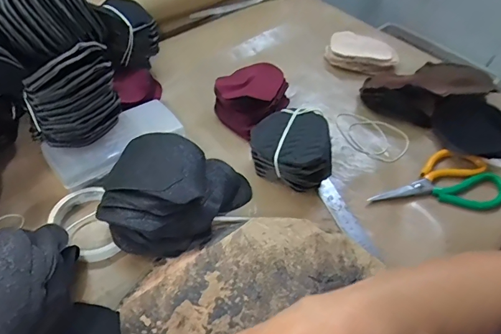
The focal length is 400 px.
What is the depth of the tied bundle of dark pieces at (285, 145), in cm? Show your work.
Edge pixels: (294, 107), (294, 190)
Real size ≈ 10.9 cm
Apparent size = 190 - 107 = 83 px
Distance from the camera = focal length × real size / apparent size = 400 × 10.9 / 83 = 52.5 cm
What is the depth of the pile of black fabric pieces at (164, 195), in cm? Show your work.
Edge pixels: (112, 168), (211, 233)
Real size ≈ 13.8 cm
Apparent size = √((211 - 112)² + (233 - 168)²) = 118 px
Distance from the camera = focal length × real size / apparent size = 400 × 13.8 / 118 = 46.8 cm
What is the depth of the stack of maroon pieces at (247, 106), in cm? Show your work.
Edge pixels: (249, 65), (249, 140)
Real size ≈ 11.2 cm
Apparent size = 140 - 65 = 75 px
Distance from the camera = focal length × real size / apparent size = 400 × 11.2 / 75 = 59.7 cm
